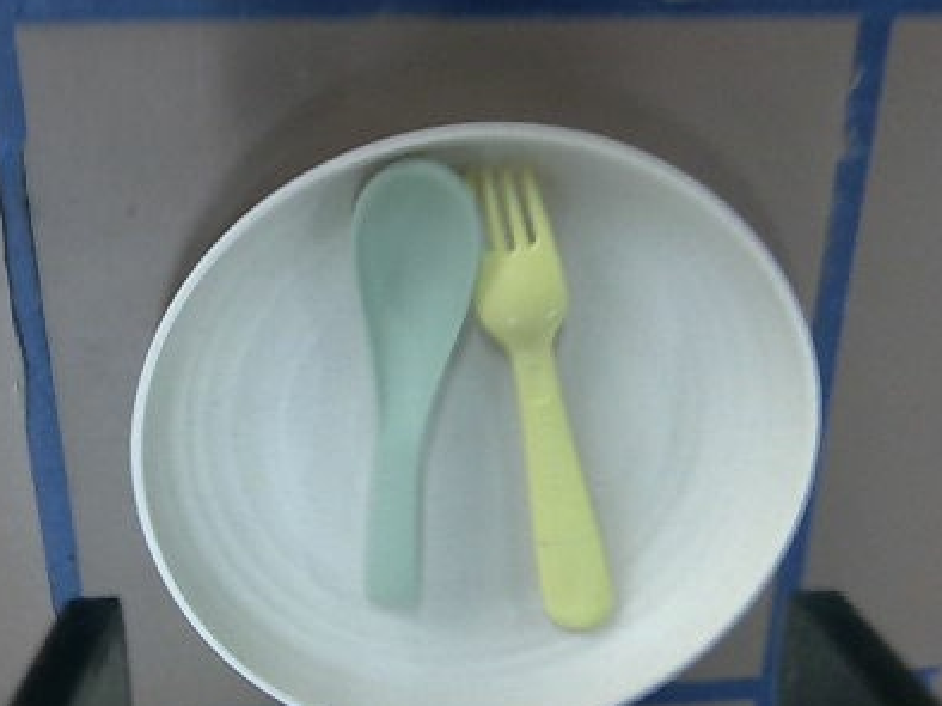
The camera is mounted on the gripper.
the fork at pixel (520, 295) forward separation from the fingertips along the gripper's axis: 15.9 cm
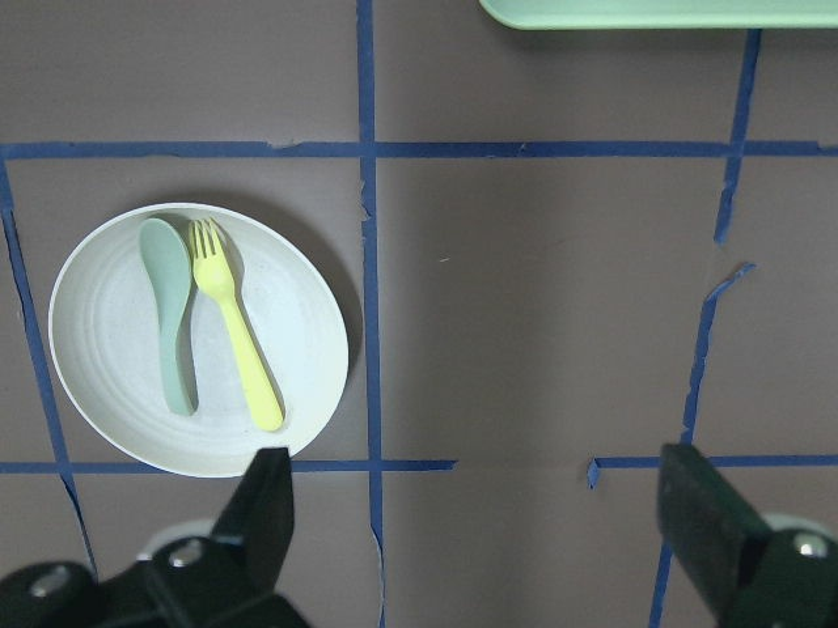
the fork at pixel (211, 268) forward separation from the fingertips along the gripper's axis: 24.1 cm
